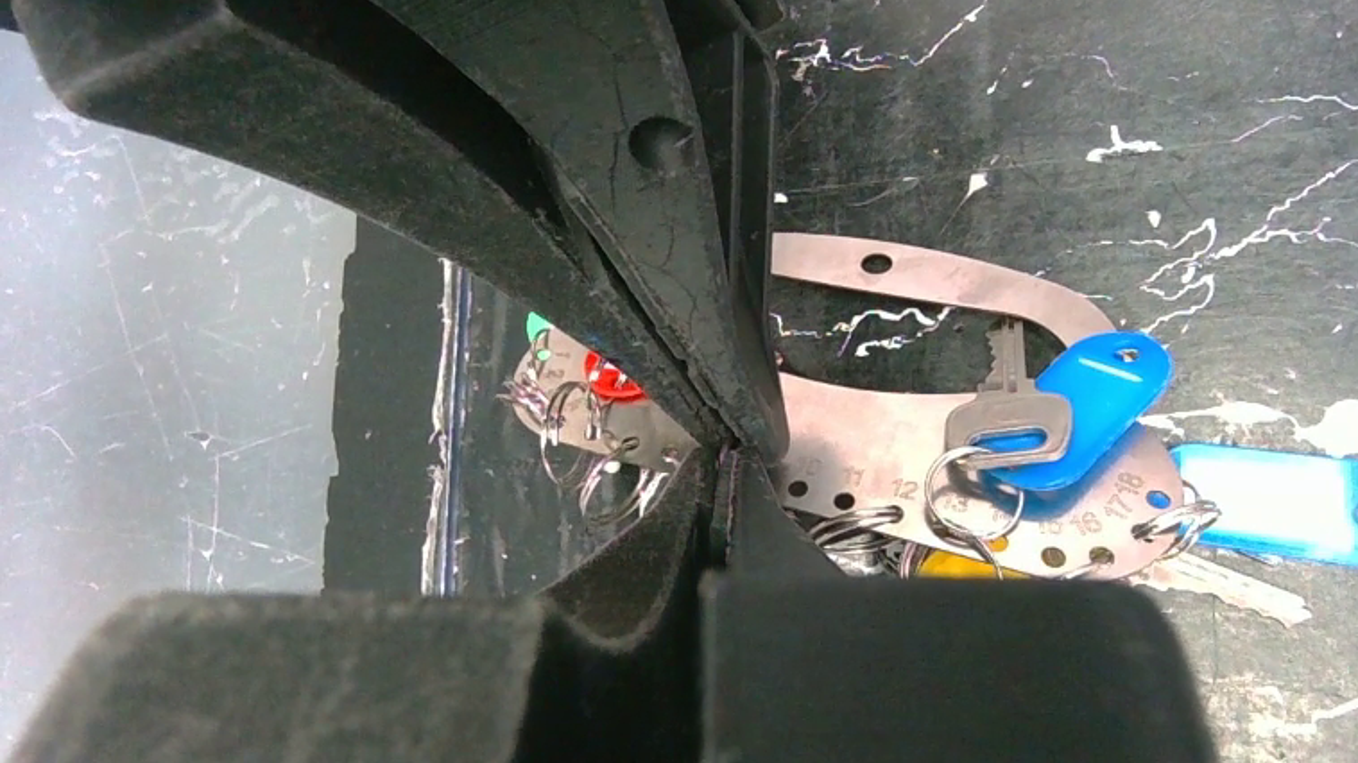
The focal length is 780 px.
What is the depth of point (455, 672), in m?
0.031
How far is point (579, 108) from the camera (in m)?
0.087
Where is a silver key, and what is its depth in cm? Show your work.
Position in the image: (1009, 411)
Opposite edges: (946, 439), (1035, 388)
Size in pixels = sqrt((1035 - 946)**2 + (439 - 388)**2) = 103 px
Actual size ~ 2.1 cm
Depth = focal length * actual size / size in pixels = 780 * 2.1 / 103 = 15.9 cm
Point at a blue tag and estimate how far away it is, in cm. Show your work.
Position in the image: (1310, 507)
Opposite edges: (1282, 556), (1293, 453)
Size in pixels = sqrt((1293 - 1282)**2 + (556 - 453)**2) = 104 px
Actual size ~ 2.1 cm
Depth = focal length * actual size / size in pixels = 780 * 2.1 / 104 = 15.8 cm
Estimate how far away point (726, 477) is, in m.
0.125
